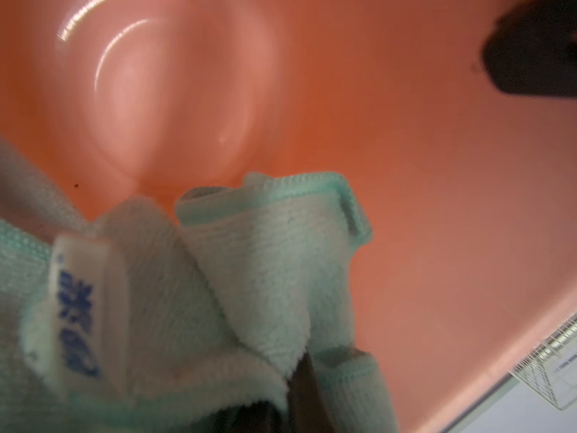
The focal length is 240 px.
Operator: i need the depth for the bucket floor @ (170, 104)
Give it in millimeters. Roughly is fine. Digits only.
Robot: 167
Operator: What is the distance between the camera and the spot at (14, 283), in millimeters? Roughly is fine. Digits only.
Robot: 64
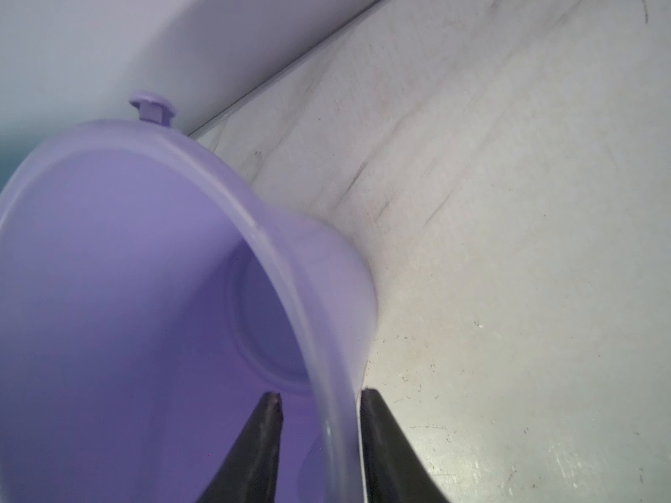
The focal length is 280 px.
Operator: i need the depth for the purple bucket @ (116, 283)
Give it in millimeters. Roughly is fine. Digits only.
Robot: 165
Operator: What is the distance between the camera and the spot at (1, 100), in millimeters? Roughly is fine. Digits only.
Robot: 203
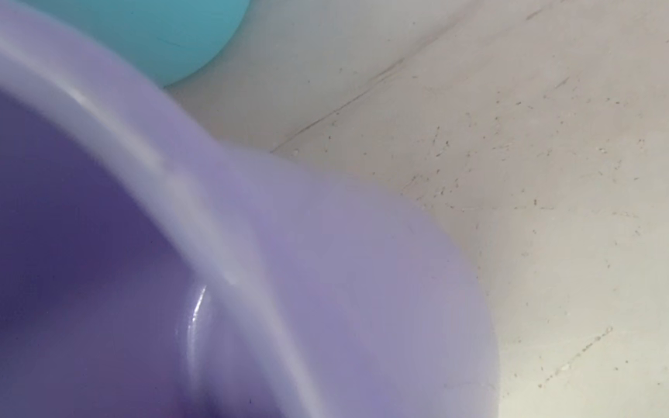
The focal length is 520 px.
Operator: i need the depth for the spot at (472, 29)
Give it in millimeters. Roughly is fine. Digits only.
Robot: 353
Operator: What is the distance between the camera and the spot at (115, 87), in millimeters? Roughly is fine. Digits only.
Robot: 74
